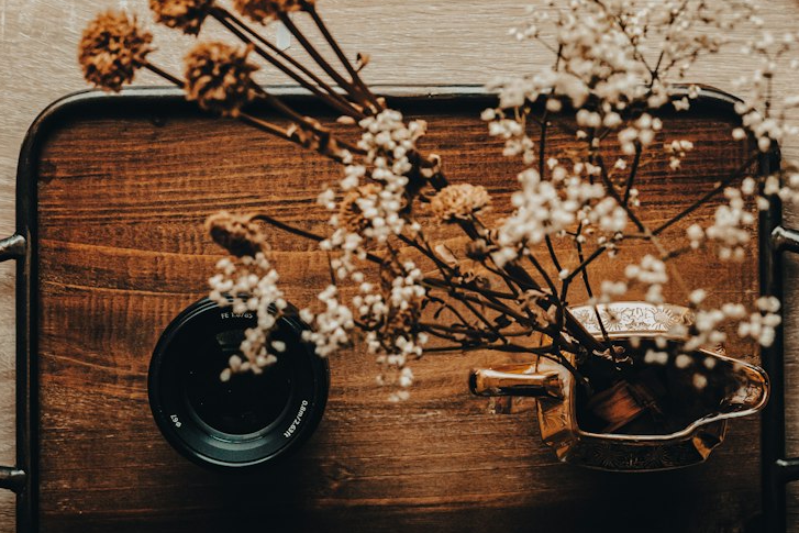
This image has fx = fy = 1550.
- How wide does the black camera lens measure (centimeters)? Round it.
- approximately 7 cm
- Of the two, the metal tray and the gold metal vessel, which one is farther back?
- the metal tray
- Quick question, how long is the gold metal vessel (centimeters)? Round it.
- approximately 13 cm
